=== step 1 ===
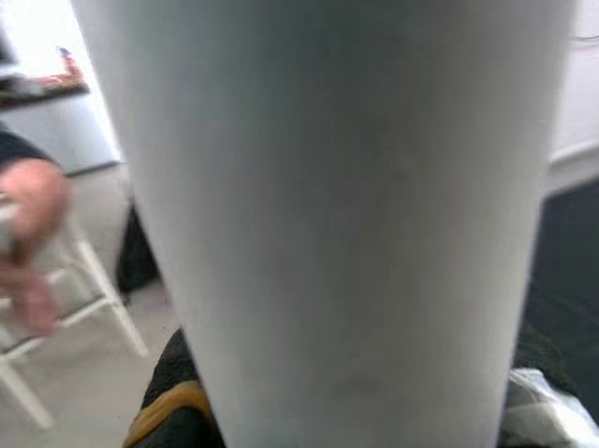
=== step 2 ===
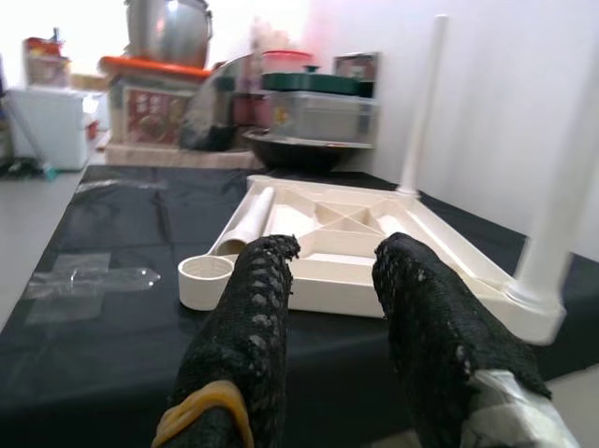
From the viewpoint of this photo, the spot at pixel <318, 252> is 506 millimetres away.
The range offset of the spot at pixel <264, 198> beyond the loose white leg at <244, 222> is 151 millimetres.
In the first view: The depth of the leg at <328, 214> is 47 millimetres.
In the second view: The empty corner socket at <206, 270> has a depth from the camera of 369 millimetres.
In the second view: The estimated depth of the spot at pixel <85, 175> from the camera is 781 millimetres.
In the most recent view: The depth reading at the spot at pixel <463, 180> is 850 millimetres.
